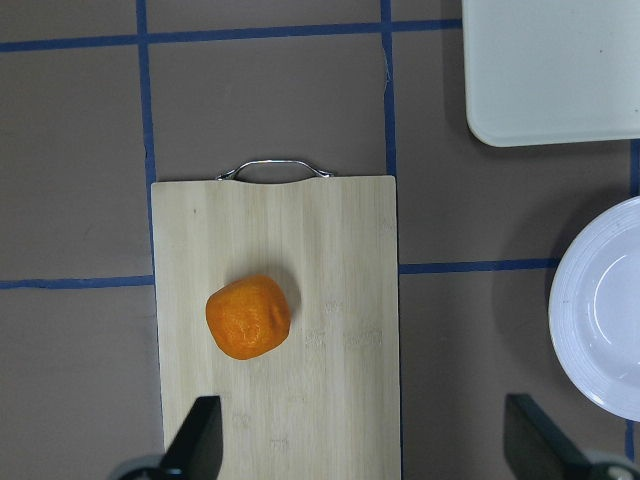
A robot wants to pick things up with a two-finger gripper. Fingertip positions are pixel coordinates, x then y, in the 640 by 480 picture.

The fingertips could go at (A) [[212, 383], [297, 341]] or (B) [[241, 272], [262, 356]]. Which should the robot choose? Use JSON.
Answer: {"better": "B", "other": "slips"}

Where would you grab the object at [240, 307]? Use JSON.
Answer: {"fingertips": [[206, 333], [295, 296]]}

